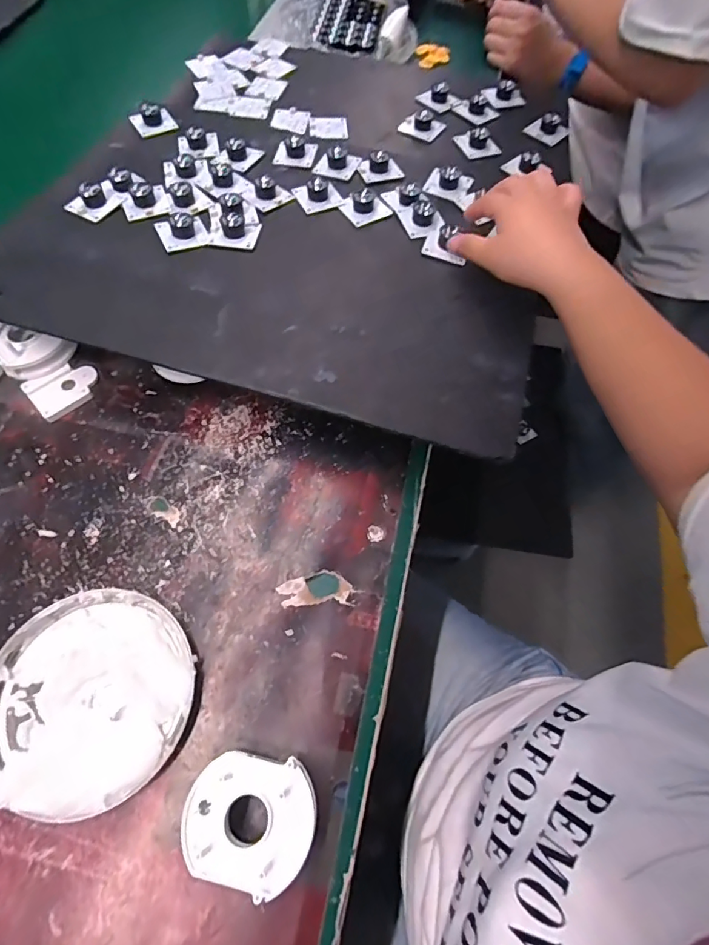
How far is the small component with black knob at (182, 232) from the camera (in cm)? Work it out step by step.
Opposite edges: (161, 243), (203, 223)
Physical size ≈ 4.2 cm
Apparent size = √((203 - 161)² + (243 - 223)²) = 47 px
Focal length ≈ 470 px
Distance = focal length × physical size / apparent size = 470 × 4.2 / 47 = 42.0 cm
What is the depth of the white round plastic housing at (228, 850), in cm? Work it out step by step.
Opposite edges: (254, 754), (255, 904)
Physical size ≈ 8.6 cm
Apparent size = √((255 - 254)² + (904 - 754)²) = 150 px
Distance = focal length × physical size / apparent size = 470 × 8.6 / 150 = 26.9 cm
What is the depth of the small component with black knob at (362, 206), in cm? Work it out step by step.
Opposite edges: (351, 193), (379, 221)
Physical size ≈ 3.9 cm
Apparent size = √((379 - 351)² + (221 - 193)²) = 40 px
Distance = focal length × physical size / apparent size = 470 × 3.9 / 40 = 45.8 cm
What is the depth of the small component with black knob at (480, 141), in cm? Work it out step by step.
Opposite edges: (452, 138), (501, 153)
Physical size ≈ 5.9 cm
Apparent size = √((501 - 452)² + (153 - 138)²) = 51 px
Distance = focal length × physical size / apparent size = 470 × 5.9 / 51 = 54.4 cm
